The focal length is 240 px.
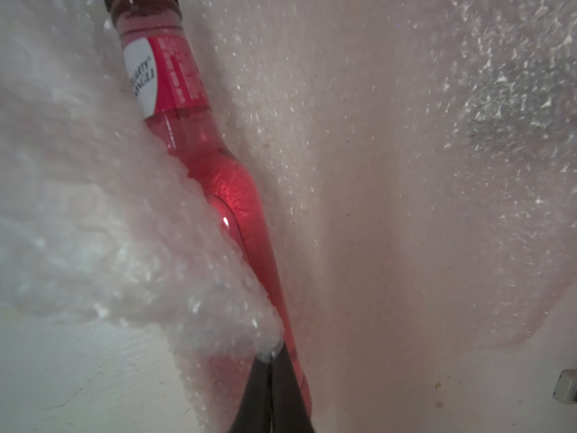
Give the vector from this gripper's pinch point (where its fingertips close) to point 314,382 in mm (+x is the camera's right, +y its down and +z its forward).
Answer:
(24, 70, 95)

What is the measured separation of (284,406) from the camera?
2.49 inches

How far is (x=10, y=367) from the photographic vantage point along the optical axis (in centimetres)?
12.7

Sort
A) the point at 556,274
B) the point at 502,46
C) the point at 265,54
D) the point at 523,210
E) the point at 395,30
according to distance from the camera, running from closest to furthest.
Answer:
the point at 265,54 < the point at 395,30 < the point at 502,46 < the point at 523,210 < the point at 556,274

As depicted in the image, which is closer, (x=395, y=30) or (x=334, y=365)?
(x=395, y=30)

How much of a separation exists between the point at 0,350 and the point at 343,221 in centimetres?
21.2

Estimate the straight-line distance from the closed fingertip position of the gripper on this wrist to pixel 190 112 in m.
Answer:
0.104

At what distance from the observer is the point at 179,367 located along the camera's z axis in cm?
15.5

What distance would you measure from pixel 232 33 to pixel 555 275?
0.353 metres

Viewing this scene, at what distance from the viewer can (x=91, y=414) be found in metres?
0.145

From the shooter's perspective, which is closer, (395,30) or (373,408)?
(395,30)

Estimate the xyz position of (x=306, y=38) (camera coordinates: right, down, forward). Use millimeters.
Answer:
(10, -98, 144)

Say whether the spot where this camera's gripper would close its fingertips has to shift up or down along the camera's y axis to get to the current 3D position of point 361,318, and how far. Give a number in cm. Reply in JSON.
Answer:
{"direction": "down", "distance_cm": 2.3}

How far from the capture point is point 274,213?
0.513 ft

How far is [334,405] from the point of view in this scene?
0.200 metres

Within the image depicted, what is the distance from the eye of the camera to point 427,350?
0.720 feet

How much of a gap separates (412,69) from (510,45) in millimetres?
89

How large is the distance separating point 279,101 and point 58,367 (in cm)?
19.5

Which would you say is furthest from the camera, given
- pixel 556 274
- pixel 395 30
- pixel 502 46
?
pixel 556 274

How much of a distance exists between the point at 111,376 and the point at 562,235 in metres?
0.394

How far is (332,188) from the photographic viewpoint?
166 mm

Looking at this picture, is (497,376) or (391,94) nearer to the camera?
(391,94)

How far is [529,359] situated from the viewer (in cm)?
26.7

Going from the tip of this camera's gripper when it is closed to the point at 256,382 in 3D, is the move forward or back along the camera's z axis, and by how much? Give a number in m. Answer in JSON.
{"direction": "back", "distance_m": 0.023}

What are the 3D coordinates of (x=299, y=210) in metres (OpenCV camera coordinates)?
(0.006, -0.004, 0.161)

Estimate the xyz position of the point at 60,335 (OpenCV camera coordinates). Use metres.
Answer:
(-0.131, 0.064, 0.132)

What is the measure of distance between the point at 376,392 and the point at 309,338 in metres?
0.087
